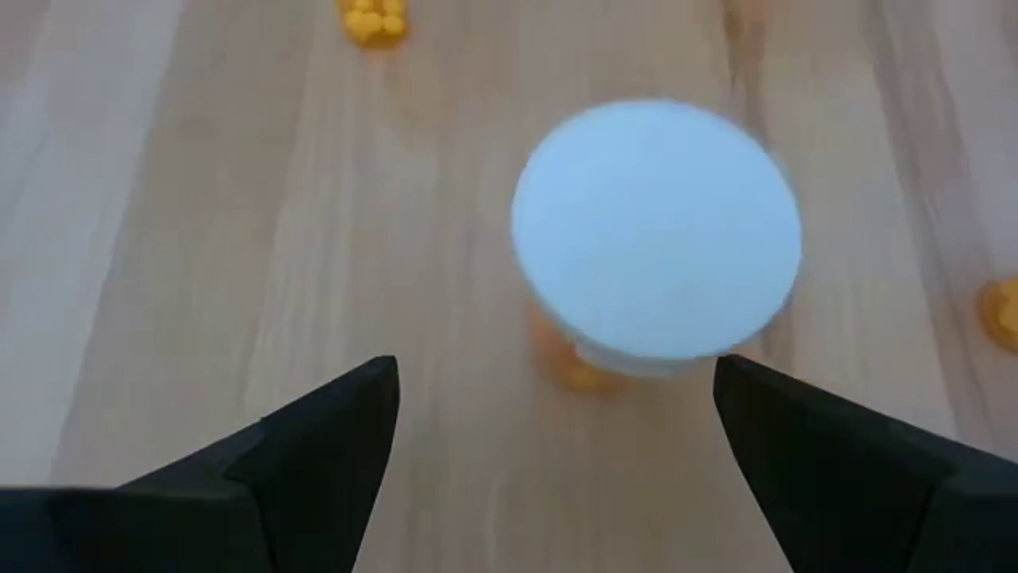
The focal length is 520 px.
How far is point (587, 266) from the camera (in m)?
0.08
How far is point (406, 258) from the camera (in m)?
0.15
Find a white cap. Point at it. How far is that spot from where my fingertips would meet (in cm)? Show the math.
Where the fingertips would meet: pixel (560, 382), depth ≈ 11.0 cm
White cap: pixel (659, 229), depth ≈ 7.9 cm
Forward = object depth - fingertip depth = 7.9 - 11.0 = -3.1 cm
Right of the fingertips ≈ 1.2 cm
Down from the fingertips ≈ -2.9 cm
Distance = √(forward² + right² + down²) = √((-3.1)² + 1.2² + (-2.9)²) = 4.4 cm
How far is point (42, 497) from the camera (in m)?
0.04
